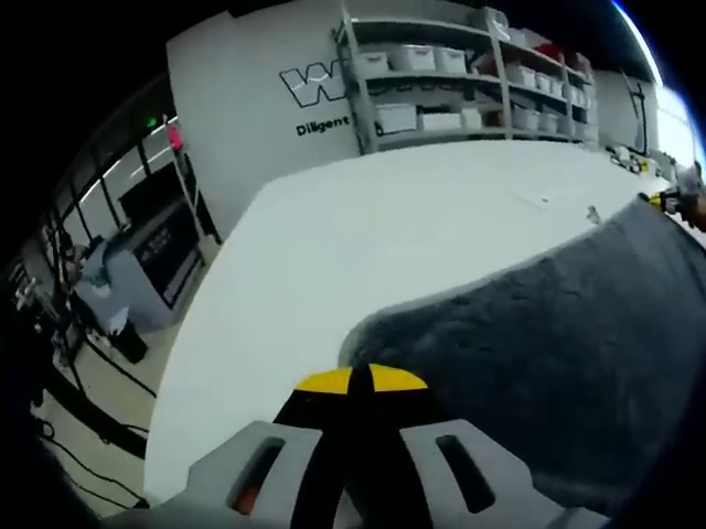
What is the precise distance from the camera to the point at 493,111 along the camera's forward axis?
2.159m

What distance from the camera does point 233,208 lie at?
211.3cm

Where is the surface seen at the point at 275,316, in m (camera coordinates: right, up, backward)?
(-0.068, -0.044, -0.182)

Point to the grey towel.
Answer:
[552, 353]

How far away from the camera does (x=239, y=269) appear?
10.23 inches

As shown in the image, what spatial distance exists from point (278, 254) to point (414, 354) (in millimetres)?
203

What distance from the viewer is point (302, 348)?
5.92 inches

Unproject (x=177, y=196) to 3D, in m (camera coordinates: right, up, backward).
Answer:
(-1.682, 0.624, -1.643)

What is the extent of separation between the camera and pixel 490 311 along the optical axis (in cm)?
13.7

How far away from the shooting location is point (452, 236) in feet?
0.749

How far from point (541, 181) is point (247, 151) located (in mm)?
2331

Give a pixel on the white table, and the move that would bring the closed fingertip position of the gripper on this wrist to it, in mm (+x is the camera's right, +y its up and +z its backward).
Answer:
(364,243), offset (10, 72, -126)

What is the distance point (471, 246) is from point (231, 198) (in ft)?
7.877

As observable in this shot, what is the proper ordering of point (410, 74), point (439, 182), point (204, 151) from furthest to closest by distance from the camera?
point (204, 151), point (410, 74), point (439, 182)

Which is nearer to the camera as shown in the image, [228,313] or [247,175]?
[228,313]

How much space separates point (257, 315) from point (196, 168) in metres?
2.391

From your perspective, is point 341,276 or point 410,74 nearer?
point 341,276

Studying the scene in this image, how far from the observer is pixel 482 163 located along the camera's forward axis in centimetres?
45.3

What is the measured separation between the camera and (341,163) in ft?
2.284
